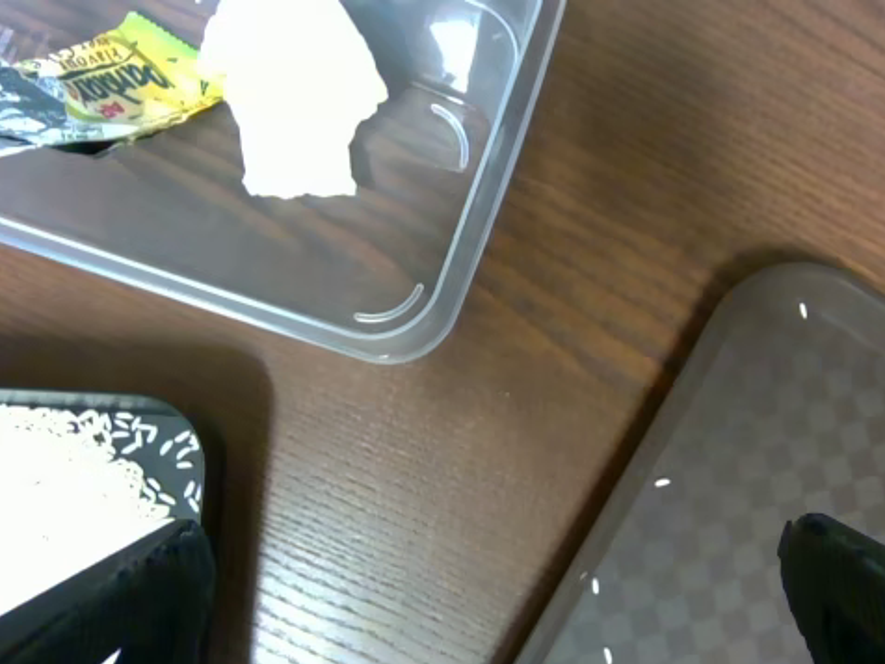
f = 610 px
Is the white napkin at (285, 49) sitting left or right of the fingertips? left
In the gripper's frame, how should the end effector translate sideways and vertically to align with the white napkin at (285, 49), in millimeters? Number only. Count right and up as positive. -78, 70
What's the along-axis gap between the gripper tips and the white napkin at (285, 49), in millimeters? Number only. 174
